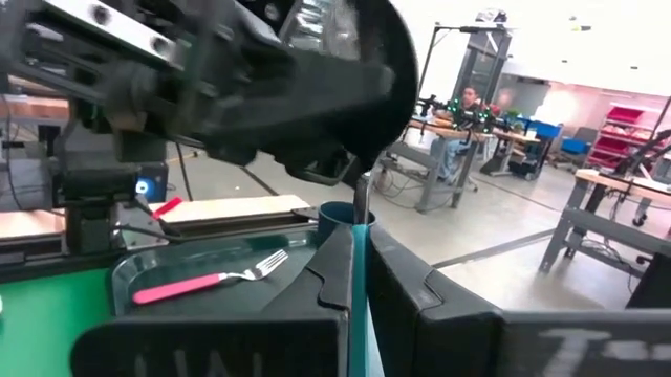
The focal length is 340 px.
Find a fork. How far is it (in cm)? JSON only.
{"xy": [161, 292], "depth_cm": 40.8}
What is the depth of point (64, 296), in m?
0.384
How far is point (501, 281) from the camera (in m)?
2.445
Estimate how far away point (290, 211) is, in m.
0.691
